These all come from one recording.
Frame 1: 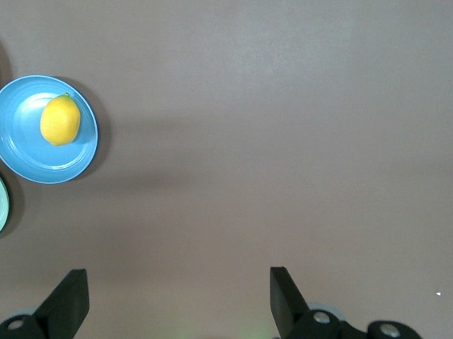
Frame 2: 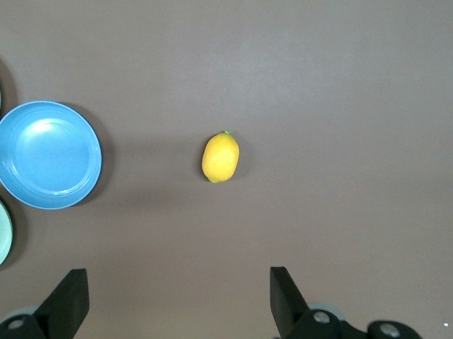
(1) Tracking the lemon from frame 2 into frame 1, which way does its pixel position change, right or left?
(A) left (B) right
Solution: (A)
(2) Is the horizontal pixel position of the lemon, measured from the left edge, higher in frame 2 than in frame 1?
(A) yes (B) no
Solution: (A)
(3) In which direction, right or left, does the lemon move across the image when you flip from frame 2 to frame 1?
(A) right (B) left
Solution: (B)
